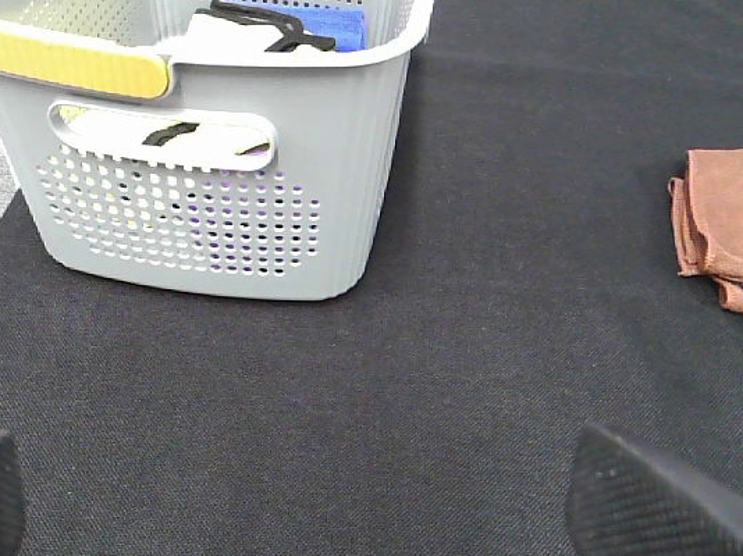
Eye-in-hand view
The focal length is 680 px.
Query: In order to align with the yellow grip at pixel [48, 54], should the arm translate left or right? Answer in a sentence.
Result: Horizontally, the yellow grip at pixel [48, 54] is offset from the gripper to the left.
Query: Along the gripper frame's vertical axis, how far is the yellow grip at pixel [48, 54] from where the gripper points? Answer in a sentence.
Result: In the wrist camera image, the vertical offset of the yellow grip at pixel [48, 54] from the gripper's pointing line is 0.063 m up.
